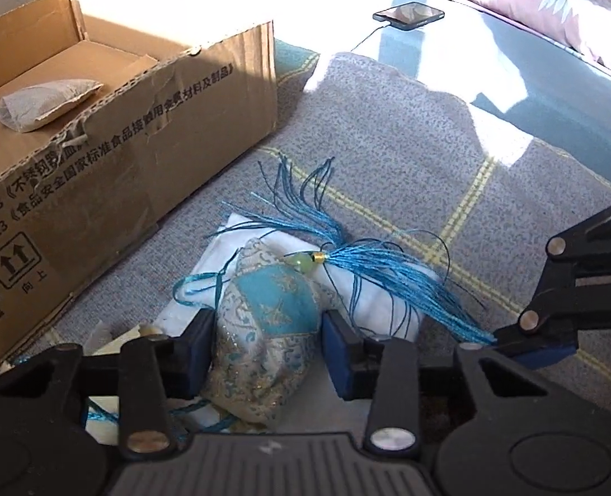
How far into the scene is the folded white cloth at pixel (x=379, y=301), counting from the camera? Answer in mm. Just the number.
154
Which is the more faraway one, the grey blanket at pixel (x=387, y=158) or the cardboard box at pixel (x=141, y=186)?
grey blanket
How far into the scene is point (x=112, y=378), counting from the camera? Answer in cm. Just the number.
8.6
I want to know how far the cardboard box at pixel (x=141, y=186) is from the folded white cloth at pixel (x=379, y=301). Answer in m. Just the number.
0.111
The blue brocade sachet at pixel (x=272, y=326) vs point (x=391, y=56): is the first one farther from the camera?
No.
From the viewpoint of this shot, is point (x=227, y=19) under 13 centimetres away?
No.
